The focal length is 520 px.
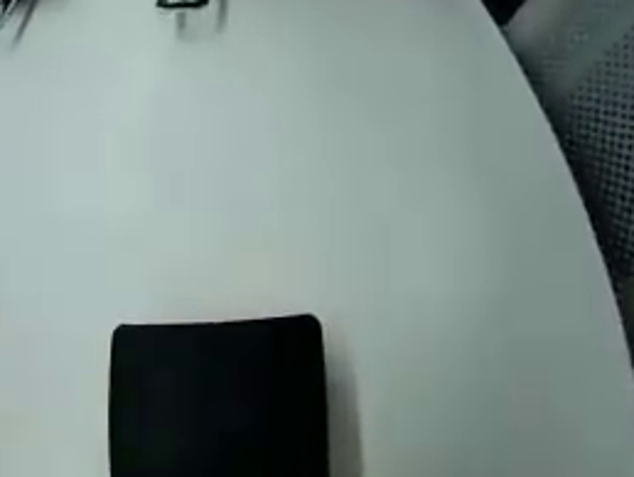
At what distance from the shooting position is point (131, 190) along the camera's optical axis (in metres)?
0.161

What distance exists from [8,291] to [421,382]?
0.422 ft

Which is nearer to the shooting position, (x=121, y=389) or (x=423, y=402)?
(x=121, y=389)

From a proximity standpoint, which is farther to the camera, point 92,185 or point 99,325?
point 92,185

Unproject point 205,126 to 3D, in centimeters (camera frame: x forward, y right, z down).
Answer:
(17.4, -3.8, -3.9)

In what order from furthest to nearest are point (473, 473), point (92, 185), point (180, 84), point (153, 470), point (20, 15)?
point (20, 15)
point (180, 84)
point (92, 185)
point (473, 473)
point (153, 470)

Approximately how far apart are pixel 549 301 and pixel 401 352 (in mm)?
52

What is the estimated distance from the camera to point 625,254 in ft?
0.575

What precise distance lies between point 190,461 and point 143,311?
0.192 ft

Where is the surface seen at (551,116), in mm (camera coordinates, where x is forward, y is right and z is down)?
(204, 102, -53)

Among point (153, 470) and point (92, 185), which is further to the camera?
point (92, 185)

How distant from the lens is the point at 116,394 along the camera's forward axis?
101 mm

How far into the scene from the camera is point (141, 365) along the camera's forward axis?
0.103 m

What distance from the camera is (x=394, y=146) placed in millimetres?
174

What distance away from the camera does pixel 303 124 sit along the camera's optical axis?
176mm

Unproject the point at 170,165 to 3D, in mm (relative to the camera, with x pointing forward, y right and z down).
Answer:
(166, -48, -24)

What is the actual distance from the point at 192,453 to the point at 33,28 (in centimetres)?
20.6

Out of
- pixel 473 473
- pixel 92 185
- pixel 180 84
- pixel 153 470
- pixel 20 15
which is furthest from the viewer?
pixel 20 15

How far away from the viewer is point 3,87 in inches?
7.23

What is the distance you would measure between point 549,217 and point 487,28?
93 mm

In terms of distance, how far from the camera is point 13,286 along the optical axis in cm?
14.4

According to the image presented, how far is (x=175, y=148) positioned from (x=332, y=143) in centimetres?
5.3

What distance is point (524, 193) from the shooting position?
0.168 m
